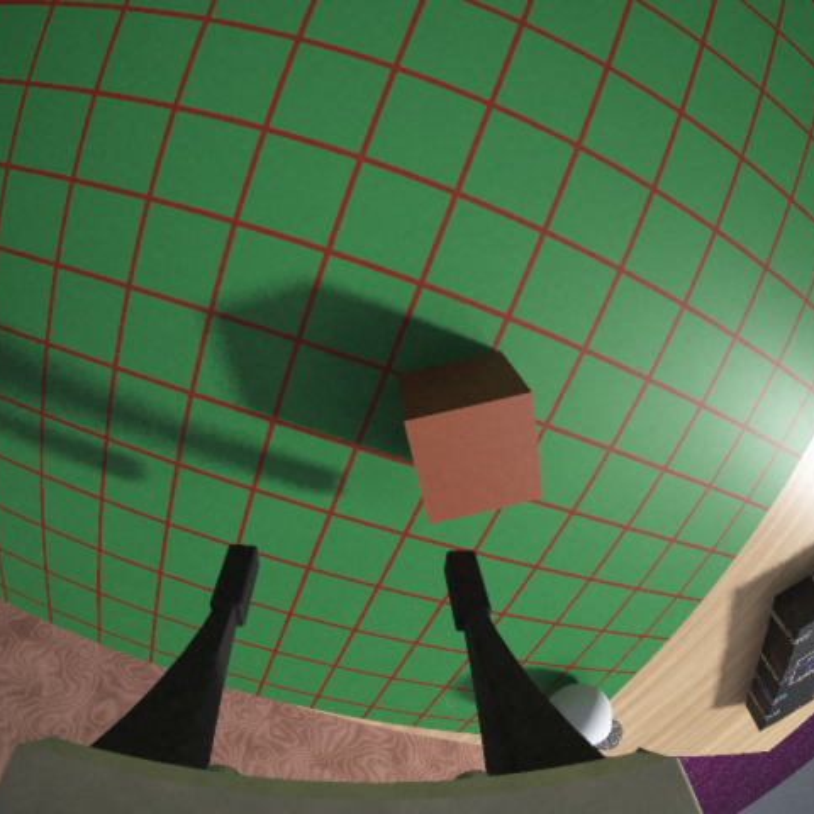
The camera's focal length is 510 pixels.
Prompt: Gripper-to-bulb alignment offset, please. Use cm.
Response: right: 9.6 centimetres, down: 9.3 centimetres

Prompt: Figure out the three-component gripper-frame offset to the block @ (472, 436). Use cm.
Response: right: 2.7 centimetres, up: 4.1 centimetres, back: 0.8 centimetres

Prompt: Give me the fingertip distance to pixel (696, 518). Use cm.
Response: about 12.7 centimetres

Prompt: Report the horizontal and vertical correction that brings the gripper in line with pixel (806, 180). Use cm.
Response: right: 14.2 centimetres, up: 11.5 centimetres

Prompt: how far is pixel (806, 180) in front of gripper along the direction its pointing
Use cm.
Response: about 1.7 centimetres

